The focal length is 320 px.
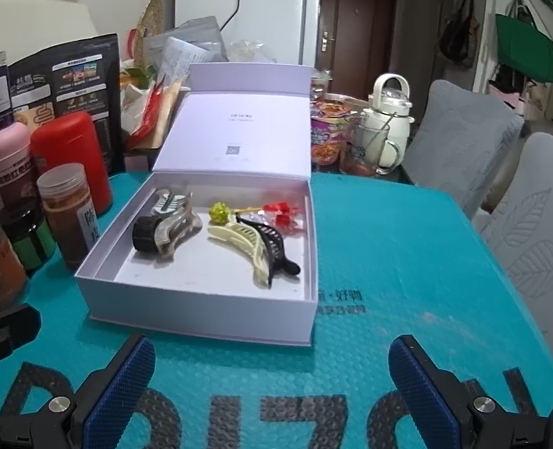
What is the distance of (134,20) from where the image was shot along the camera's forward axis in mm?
786

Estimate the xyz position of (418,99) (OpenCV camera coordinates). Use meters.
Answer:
(1.464, -1.314, 2.903)

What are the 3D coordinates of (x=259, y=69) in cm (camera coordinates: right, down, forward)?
(-2.9, -28.0, 52.9)

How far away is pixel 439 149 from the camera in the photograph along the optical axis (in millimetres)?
835

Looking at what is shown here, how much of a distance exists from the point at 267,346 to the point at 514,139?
2.257 feet

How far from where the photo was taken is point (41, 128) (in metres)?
0.35

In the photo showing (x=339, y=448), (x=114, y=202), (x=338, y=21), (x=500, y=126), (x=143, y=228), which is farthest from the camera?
(x=338, y=21)

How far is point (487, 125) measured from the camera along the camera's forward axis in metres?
0.67

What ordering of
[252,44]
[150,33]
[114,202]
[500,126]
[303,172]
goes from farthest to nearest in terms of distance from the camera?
[252,44] → [150,33] → [500,126] → [114,202] → [303,172]

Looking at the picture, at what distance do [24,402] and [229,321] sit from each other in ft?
0.70

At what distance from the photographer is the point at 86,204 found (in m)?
0.31

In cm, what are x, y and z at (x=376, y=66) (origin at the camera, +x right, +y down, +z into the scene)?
(124.1, -199.2, 350.0)

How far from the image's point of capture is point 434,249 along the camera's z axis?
0.40 m

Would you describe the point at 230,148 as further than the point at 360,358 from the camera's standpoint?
Yes

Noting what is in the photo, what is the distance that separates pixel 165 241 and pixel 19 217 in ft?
0.63

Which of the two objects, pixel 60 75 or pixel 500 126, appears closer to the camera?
pixel 60 75

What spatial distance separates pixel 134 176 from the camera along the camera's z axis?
0.51 metres

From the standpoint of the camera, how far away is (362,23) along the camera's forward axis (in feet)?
10.53

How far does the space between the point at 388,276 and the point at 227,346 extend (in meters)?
0.20

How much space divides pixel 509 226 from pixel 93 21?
1.03 meters

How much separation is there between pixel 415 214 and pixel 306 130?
0.21 metres

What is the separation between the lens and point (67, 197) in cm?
28.4

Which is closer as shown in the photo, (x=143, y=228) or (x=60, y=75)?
(x=143, y=228)
